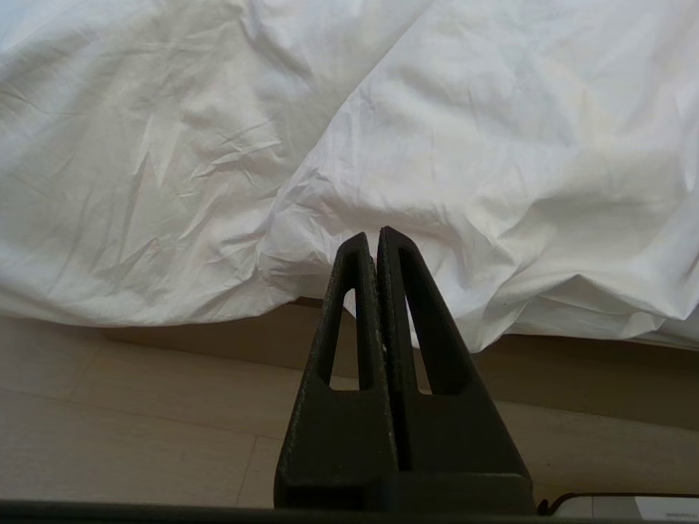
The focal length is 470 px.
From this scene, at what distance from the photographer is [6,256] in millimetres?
473

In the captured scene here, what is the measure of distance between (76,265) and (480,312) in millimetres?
405

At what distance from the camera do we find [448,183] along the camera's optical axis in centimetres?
27.5

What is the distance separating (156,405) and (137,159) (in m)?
0.514

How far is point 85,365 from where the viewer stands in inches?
32.99

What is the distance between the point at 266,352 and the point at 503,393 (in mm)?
404

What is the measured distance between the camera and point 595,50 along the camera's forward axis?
11.24 inches

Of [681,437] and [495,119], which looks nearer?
[495,119]

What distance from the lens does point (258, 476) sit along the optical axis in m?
0.720

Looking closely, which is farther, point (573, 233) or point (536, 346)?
point (536, 346)

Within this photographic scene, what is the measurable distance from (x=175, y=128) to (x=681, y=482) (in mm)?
865

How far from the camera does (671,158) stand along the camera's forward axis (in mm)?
285

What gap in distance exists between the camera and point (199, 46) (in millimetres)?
400

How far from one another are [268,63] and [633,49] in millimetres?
263

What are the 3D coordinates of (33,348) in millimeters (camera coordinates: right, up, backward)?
(-589, -162, -861)

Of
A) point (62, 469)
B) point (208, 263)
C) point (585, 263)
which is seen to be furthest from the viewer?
point (62, 469)

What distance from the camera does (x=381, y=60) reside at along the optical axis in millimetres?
335

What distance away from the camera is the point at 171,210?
1.465 feet

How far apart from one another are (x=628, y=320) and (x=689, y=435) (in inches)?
23.34

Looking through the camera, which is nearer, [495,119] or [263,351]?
[495,119]

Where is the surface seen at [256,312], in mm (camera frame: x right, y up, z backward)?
(-94, -51, -479)

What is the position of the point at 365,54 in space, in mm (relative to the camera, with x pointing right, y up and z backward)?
(11, 153, -353)

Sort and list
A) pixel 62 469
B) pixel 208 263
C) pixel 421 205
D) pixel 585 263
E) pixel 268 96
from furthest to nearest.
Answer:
pixel 62 469 > pixel 208 263 > pixel 268 96 > pixel 585 263 > pixel 421 205
